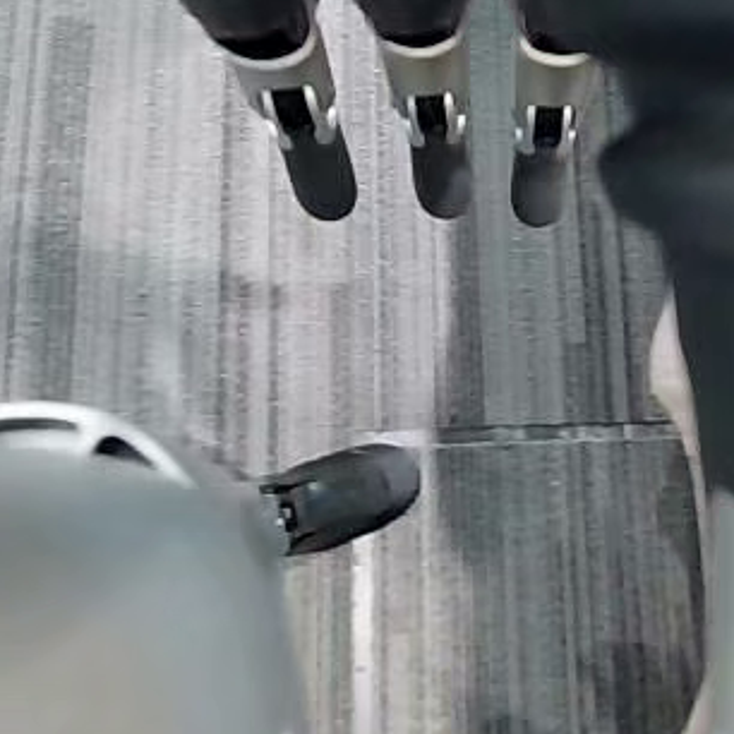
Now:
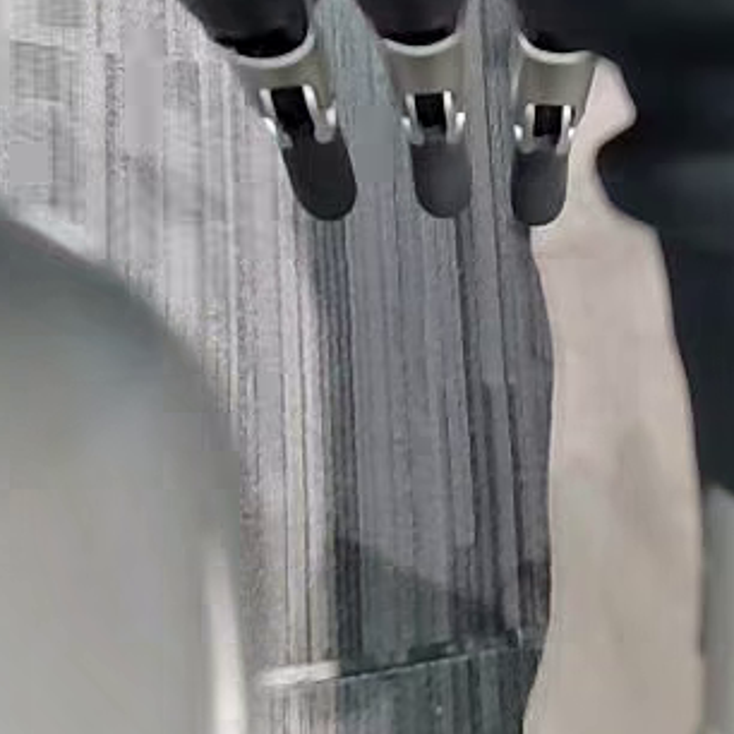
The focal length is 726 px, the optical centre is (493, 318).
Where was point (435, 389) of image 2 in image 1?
hidden
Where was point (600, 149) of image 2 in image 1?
on the gripper
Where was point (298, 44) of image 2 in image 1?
on the gripper
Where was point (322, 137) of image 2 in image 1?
on the gripper
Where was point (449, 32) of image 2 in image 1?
on the gripper
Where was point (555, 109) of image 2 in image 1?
on the gripper
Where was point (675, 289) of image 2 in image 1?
on the gripper
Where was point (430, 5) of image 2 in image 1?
on the gripper
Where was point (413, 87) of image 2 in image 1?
on the gripper
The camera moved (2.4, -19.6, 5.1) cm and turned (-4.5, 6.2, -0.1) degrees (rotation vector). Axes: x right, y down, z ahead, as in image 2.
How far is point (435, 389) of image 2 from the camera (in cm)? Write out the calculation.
Match in image 1: hidden, so can't triangulate
Estimated depth ~ 54.4 cm
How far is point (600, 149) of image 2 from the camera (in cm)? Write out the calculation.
Match in image 1: it moves with the camera, so can't triangulate
Estimated depth ~ 6.7 cm
